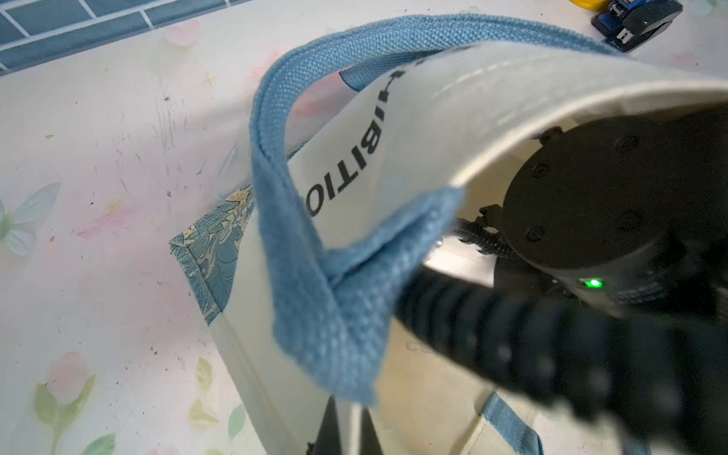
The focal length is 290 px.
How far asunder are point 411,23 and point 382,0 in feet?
1.267

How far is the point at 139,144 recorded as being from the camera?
0.351 meters

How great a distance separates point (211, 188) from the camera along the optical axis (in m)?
0.338

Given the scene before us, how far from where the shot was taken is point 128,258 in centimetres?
30.6

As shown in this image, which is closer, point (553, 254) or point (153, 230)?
point (553, 254)

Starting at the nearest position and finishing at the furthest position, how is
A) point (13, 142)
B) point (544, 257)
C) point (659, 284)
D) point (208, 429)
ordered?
point (659, 284) → point (544, 257) → point (208, 429) → point (13, 142)

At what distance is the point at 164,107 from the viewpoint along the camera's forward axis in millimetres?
371

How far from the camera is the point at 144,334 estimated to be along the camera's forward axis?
0.284m

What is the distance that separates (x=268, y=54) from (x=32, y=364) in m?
0.431

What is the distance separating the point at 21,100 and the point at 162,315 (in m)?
0.358

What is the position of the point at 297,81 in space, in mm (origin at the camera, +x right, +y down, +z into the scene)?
(-33, -66, 141)

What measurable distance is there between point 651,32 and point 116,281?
725 mm

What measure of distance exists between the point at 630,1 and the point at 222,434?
2.227ft

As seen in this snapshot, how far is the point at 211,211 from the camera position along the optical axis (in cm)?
32.7

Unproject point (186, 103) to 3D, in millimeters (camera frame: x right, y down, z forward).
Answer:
(-238, -154, 375)

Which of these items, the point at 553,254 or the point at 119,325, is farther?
the point at 119,325

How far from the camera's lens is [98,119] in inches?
14.16

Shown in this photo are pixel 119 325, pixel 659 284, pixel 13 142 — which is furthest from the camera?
pixel 13 142

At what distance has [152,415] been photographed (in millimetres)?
264

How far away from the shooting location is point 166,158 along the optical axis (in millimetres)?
346

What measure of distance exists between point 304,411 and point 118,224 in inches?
13.06

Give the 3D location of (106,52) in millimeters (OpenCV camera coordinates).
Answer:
(-366, -234, 393)

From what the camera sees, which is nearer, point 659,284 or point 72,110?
point 659,284
